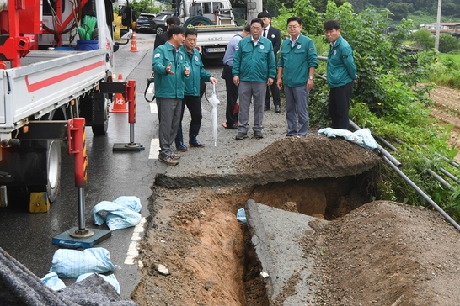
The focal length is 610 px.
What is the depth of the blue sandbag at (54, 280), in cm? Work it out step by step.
Opposite edges: (48, 271), (63, 288)
True size ≈ 17.1 cm
Size in the image = √((63 − 48)² + (288 − 271)²) = 23 px
Distance = focal length × true size / size in the image = 610 × 17.1 / 23 = 453.5 cm
